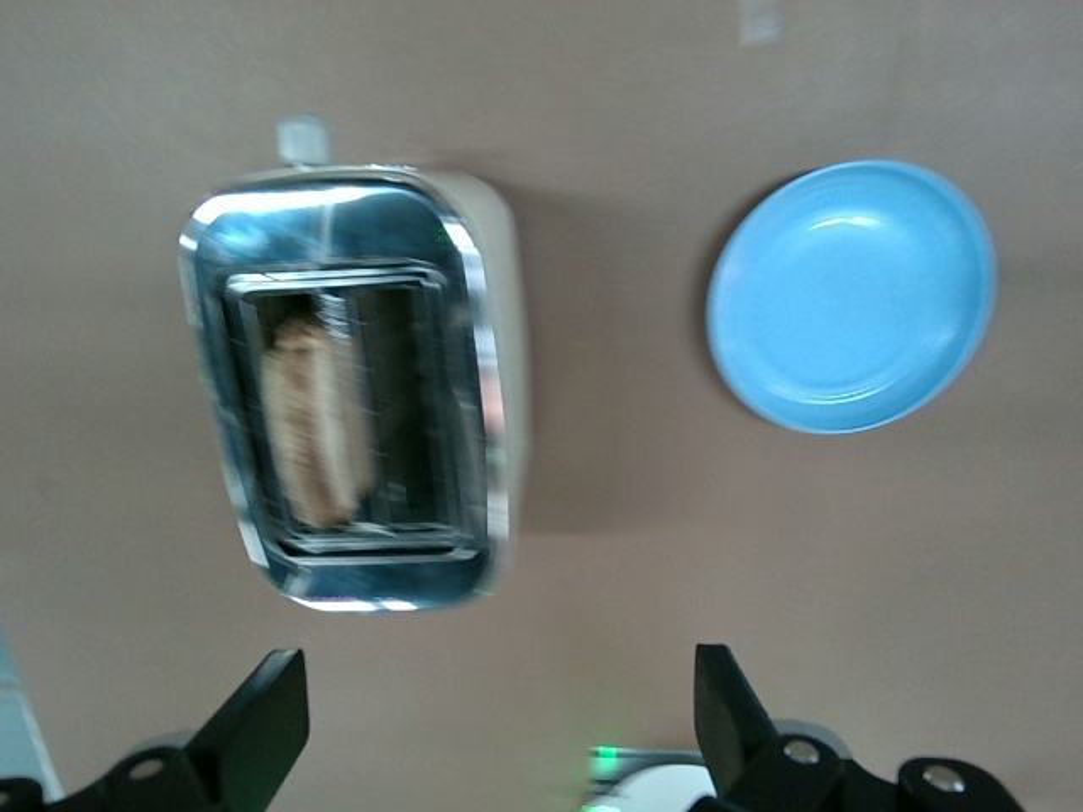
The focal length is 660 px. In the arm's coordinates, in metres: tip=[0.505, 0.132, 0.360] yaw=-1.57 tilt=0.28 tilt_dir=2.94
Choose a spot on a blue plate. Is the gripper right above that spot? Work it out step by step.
Blue plate: at (852, 296)
Where the gripper would land: (559, 324)
Gap right in the image: about 0.218 m
Gap up in the image: about 0.020 m
Image right, in the arm's axes = (cos(yaw), sin(yaw)) = (cos(-1.57), sin(-1.57)) = (0.001, -1.000)
Image up, in the arm's axes = (-sin(yaw), cos(yaw)) = (1.000, 0.001)
Move = gap right * image right + gap up * image up = 0.218 * (0.001, -1.000) + 0.020 * (1.000, 0.001) = (0.020, -0.218) m
Goal = tip + move = (0.505, 0.132) + (0.020, -0.218) = (0.525, -0.086) m
Distance to move = sqrt(0.020^2 + (-0.218)^2) = 0.219 m
Lined up (within 0.02 m)? 0.219 >= 0.02, so no
